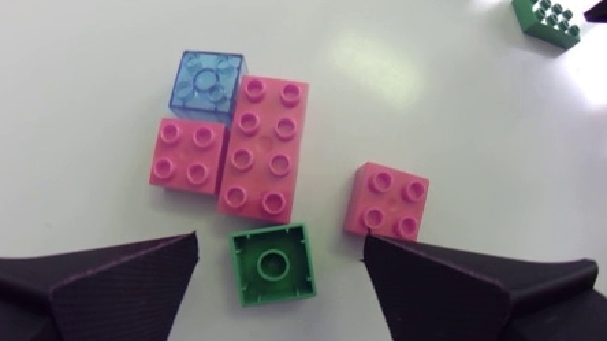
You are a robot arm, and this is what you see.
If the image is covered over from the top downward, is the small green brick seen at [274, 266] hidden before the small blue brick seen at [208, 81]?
No
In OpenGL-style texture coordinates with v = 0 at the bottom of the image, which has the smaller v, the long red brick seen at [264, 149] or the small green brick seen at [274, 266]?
The small green brick
